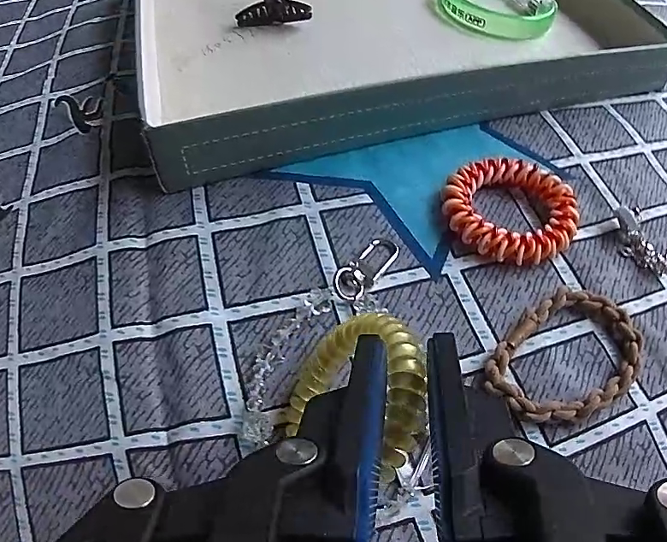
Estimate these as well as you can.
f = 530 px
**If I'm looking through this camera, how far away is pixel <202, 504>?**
7.3 cm

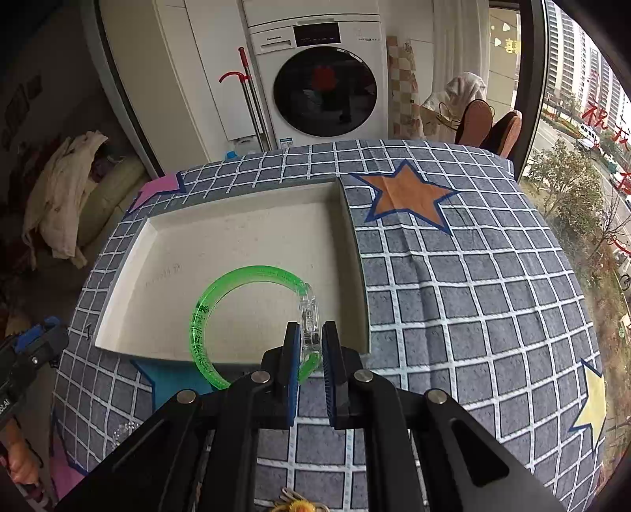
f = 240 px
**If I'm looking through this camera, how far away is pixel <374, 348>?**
18.7 cm

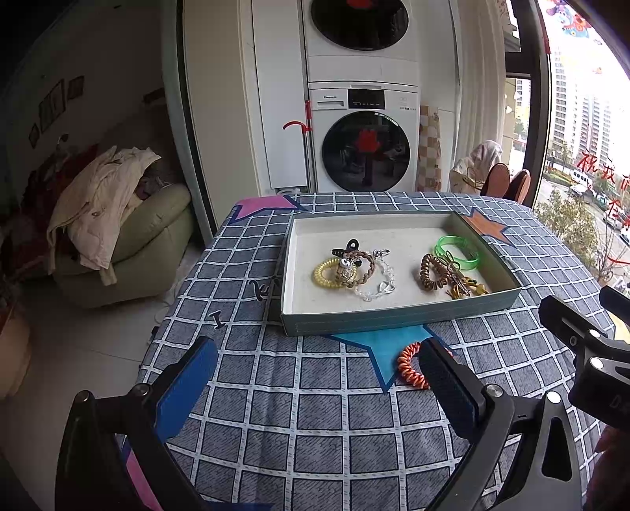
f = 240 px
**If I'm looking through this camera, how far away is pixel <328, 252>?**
35.7 cm

